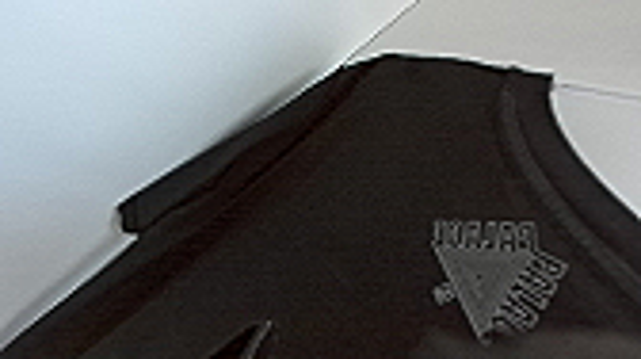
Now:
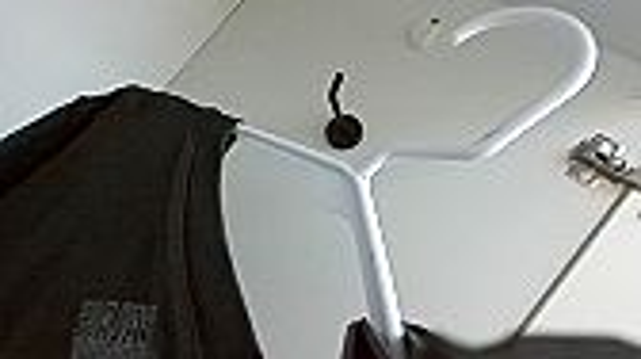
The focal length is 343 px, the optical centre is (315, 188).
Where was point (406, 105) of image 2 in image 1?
out of view
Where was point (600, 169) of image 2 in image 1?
out of view
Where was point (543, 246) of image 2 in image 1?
out of view
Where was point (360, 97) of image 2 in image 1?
out of view
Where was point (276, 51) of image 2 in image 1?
out of view
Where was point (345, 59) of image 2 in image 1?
out of view
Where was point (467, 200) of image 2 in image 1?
out of view
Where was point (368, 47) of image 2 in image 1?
out of view
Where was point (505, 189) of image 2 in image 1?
out of view
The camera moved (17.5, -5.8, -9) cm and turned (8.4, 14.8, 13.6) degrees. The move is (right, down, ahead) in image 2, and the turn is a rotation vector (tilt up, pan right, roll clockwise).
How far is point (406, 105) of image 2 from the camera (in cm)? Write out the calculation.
Match in image 1: out of view, so can't triangulate
Depth ≈ 36.8 cm
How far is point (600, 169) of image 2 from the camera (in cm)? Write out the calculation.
Match in image 1: out of view, so can't triangulate
Depth ≈ 33.2 cm
